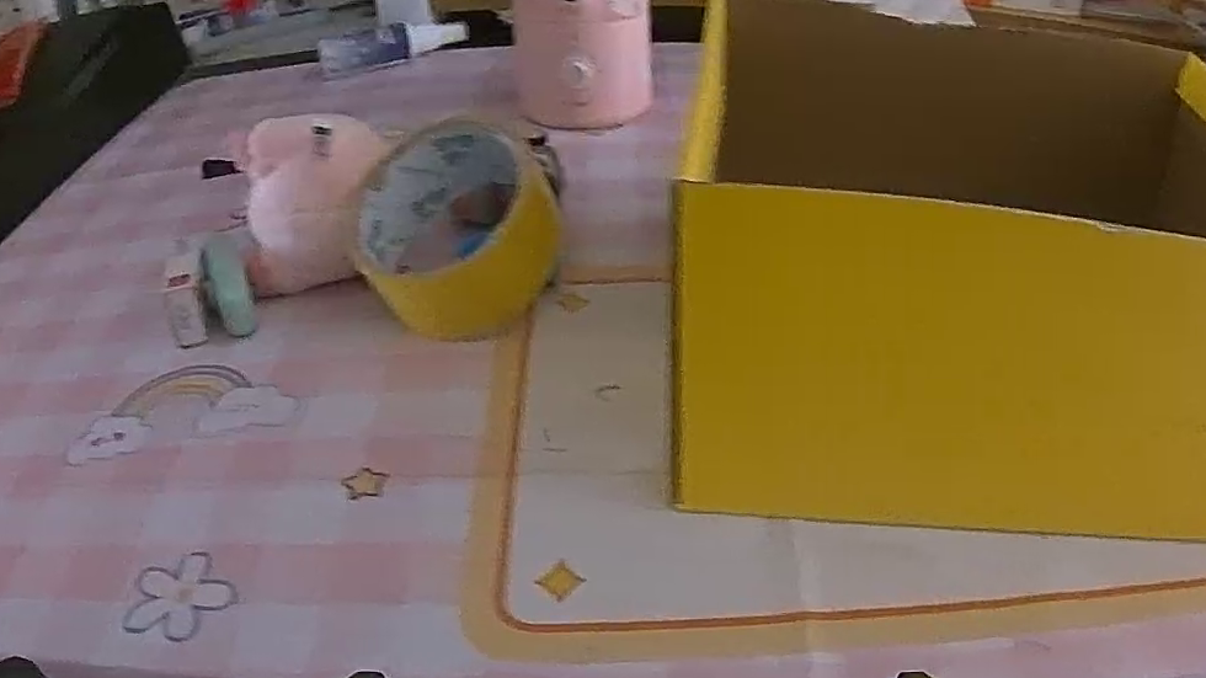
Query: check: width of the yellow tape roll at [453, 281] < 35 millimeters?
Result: No.
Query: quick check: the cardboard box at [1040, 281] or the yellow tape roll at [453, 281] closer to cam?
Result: The cardboard box.
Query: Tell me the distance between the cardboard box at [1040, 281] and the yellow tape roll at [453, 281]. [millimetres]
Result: 218 millimeters.
